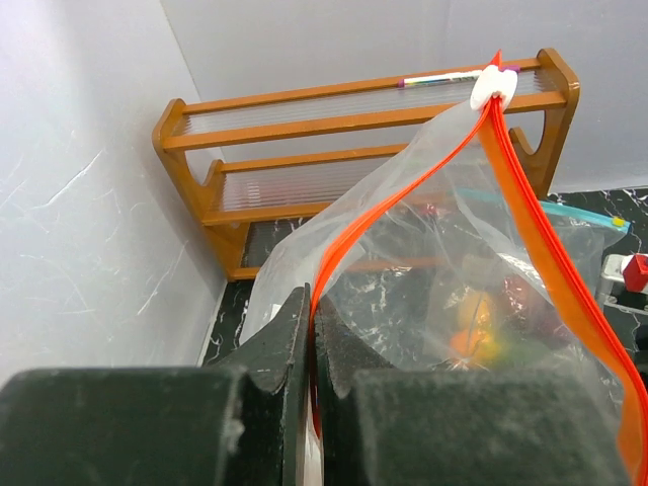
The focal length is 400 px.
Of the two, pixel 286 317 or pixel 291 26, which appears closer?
pixel 286 317

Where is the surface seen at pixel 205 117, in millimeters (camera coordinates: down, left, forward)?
(-172, 151, 534)

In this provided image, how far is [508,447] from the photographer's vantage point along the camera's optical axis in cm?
2.9

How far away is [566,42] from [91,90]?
638 mm

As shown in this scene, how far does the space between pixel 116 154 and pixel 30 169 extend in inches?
4.73

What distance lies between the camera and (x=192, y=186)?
0.558 m

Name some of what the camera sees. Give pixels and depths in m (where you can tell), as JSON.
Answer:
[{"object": "empty bag", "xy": [435, 263]}, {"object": "white slider", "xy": [493, 83], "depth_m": 0.134}]

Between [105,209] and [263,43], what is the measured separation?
35.5cm

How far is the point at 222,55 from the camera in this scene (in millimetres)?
637

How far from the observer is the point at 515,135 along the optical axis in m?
0.580

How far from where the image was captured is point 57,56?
0.395 m

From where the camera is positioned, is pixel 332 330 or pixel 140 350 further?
pixel 140 350

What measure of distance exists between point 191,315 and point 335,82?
448 mm

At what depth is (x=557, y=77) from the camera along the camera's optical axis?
16.99 inches

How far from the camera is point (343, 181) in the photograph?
2.016 ft

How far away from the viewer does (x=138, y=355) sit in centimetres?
51.3

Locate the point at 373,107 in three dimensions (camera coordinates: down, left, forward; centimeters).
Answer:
(-17.0, -6.9, 48.8)
